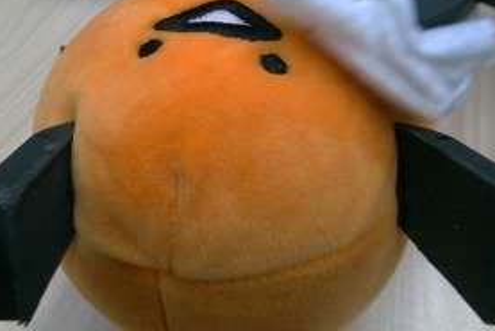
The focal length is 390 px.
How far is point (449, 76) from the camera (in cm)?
7.6
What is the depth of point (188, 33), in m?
0.08
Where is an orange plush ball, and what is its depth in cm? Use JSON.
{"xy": [240, 237], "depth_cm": 6.7}
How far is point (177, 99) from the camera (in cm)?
7.1
